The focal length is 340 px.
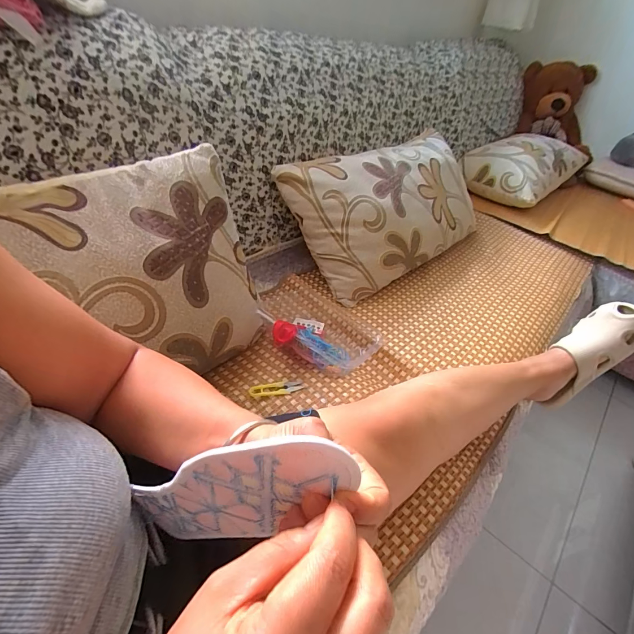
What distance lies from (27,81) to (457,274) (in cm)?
89.9

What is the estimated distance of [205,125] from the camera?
68.8cm

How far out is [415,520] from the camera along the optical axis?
44.2cm

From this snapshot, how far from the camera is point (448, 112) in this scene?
1258mm

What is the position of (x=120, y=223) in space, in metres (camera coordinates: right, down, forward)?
(-0.261, -0.122, 0.506)

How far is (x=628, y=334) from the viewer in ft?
1.875

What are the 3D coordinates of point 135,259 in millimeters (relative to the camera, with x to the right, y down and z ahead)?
(-239, -73, 495)

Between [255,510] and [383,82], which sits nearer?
[255,510]

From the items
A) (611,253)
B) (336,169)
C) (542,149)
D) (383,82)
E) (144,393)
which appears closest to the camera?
(144,393)

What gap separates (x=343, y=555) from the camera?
133mm

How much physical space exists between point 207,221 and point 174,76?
0.299m

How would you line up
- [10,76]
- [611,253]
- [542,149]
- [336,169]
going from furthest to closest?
[542,149], [611,253], [336,169], [10,76]

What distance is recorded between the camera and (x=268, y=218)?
0.829 meters

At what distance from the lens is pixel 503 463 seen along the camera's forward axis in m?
0.587

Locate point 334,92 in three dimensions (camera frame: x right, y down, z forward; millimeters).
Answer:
(55, -560, 917)

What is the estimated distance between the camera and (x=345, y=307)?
2.598ft

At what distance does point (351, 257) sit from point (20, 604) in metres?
0.701

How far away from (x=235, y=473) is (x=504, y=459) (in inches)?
23.22

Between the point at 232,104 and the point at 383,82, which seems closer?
the point at 232,104

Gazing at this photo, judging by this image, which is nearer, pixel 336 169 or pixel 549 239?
pixel 336 169

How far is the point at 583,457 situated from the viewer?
1.293 metres

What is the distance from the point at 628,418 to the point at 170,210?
1.651 meters

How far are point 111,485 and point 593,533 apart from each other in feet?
4.803
